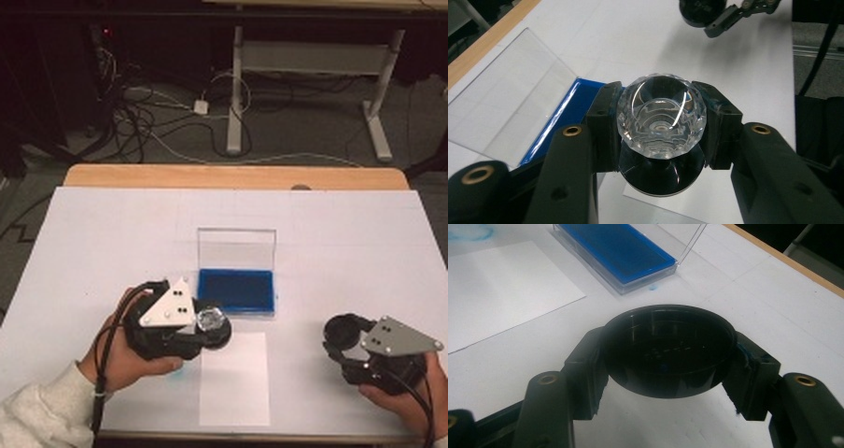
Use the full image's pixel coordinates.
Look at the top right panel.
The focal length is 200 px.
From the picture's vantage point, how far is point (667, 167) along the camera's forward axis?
0.336ft

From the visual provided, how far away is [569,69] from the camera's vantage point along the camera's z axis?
1.036ft

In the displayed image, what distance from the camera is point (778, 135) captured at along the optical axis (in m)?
0.074

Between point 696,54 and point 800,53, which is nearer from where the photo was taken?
point 696,54

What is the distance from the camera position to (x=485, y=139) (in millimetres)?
202

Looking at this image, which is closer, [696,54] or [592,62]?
[696,54]

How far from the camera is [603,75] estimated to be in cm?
29.9

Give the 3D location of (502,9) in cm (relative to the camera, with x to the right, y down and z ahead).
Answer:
(-124.8, -89.4, 175.3)

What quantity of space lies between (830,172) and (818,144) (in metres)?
0.268

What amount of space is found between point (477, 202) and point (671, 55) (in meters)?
0.287

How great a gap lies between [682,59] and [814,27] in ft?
4.398

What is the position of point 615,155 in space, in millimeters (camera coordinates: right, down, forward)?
(-13, 19, 88)

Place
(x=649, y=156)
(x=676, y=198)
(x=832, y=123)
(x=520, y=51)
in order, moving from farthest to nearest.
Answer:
(x=832, y=123) > (x=520, y=51) > (x=676, y=198) > (x=649, y=156)

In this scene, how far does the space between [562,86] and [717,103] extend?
26.2cm

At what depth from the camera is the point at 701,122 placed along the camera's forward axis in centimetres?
9.2

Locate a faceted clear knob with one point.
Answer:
(662,117)

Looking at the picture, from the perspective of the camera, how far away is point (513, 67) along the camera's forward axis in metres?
0.220

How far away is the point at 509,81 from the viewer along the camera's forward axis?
0.218 metres
